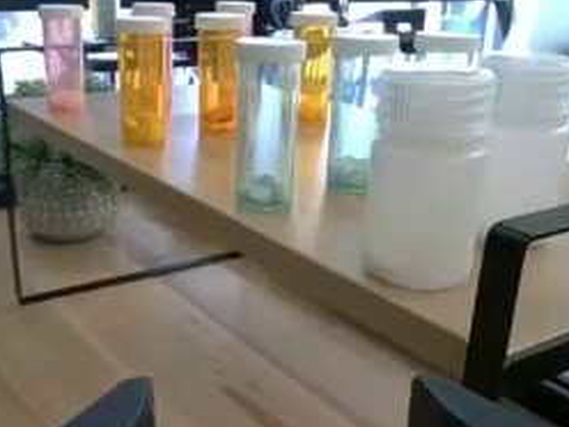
Splitting the image down the middle and listing items per half, on which half's list, right or left, does the white bottle @ (434, 104) appear?
right
Looking at this photo's reflection in a mirror, which side of the picture is the pink bottle @ (58, 14) on, left or right?
right
If the white bottle @ (434, 104) shifted slightly right in the frame, would the horizontal distance between the white bottle @ (434, 104) and the white cap @ (258, 49) shrink?
no
Suppose the image were accidentally flipped left-to-right. On which side of centre would the pink bottle @ (58, 14) then be, right or left?
right
First claim: the pink bottle @ (58, 14) is nearer the camera than the white cap @ (258, 49). Second claim: the white cap @ (258, 49) is nearer the camera than the pink bottle @ (58, 14). Which is false, the second claim or the first claim?
the first claim
